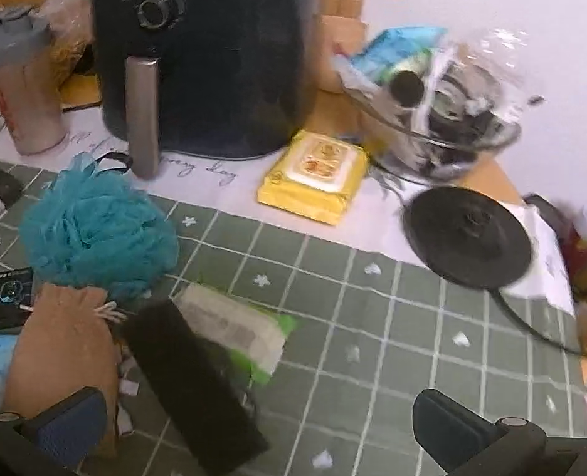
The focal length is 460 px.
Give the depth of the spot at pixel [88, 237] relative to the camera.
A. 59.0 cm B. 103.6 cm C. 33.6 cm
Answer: C
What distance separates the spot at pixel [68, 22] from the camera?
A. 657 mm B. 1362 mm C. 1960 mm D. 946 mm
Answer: A
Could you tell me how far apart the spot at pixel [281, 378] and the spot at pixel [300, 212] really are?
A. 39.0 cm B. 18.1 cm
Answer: B
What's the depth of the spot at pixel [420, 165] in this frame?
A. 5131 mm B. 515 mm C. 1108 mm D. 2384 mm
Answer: B
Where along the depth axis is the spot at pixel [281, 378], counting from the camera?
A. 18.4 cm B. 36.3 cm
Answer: B
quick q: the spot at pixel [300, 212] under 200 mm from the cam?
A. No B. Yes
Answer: A
